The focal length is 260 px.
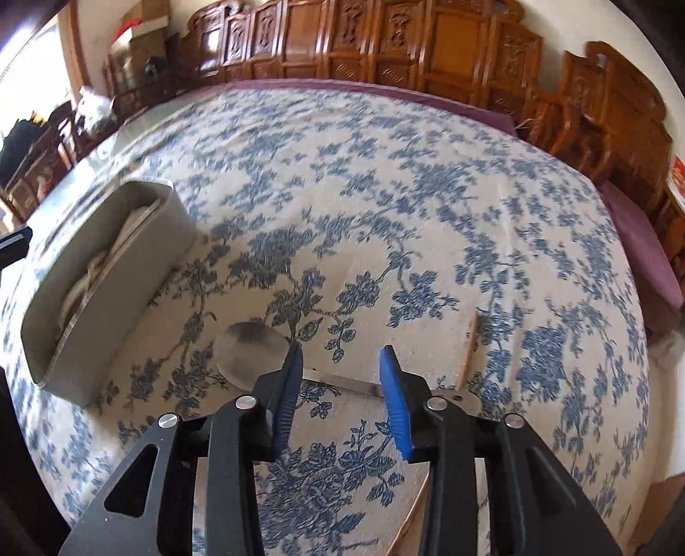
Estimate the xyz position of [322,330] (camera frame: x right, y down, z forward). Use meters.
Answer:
(-0.012, 0.027, 0.169)

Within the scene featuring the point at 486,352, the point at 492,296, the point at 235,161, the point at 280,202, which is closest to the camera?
the point at 486,352

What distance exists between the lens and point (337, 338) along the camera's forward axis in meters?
0.166

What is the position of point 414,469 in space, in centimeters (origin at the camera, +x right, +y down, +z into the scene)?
(4.1, 10.2, 12.0)

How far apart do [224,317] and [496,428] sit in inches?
6.78

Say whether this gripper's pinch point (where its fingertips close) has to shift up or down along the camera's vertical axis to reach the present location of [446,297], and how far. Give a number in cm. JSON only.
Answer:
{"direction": "up", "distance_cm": 3.0}

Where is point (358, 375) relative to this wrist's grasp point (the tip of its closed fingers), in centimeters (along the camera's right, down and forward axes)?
(0.9, 1.6, 2.3)

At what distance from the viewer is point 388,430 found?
133 mm

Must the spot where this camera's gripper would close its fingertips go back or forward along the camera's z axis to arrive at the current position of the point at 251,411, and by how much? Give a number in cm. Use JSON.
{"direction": "back", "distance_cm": 5.8}

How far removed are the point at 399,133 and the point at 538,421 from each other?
37.9 cm

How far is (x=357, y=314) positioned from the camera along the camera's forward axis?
0.175 m

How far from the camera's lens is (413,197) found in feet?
0.791

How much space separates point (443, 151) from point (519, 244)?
0.173m

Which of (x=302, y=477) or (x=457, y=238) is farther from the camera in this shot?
(x=457, y=238)

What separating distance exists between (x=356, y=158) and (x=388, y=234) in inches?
5.16

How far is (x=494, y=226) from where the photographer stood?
8.82 inches

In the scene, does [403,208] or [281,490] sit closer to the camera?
[281,490]

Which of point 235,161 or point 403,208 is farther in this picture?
point 235,161

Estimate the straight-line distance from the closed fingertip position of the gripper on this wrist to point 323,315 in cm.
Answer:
5.0

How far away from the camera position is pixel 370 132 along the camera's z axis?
1.075 ft

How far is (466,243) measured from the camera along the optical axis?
0.690 ft

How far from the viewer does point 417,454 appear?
59 millimetres

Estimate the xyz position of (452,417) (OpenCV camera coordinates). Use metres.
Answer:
(0.033, 0.038, 0.066)

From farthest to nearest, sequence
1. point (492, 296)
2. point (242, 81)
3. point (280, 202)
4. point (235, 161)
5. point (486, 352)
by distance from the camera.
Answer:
point (242, 81) → point (235, 161) → point (280, 202) → point (492, 296) → point (486, 352)

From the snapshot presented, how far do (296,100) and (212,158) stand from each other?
25.6 cm

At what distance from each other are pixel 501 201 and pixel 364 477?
0.295 metres

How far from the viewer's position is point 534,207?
0.248m
